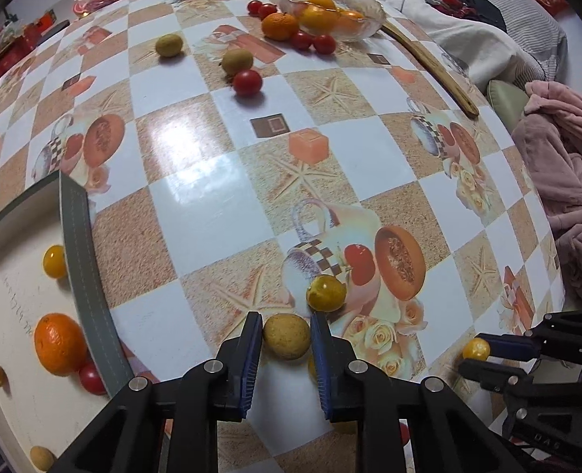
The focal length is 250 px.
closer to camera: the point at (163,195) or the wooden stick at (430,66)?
The point at (163,195).

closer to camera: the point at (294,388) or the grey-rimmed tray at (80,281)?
The grey-rimmed tray at (80,281).

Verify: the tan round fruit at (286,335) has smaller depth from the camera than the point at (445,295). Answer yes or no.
Yes.

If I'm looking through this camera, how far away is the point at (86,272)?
Approx. 11.0 cm.

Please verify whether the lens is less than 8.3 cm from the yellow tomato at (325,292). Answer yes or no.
No.

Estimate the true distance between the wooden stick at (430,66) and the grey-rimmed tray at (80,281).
Approx. 40.8 cm.

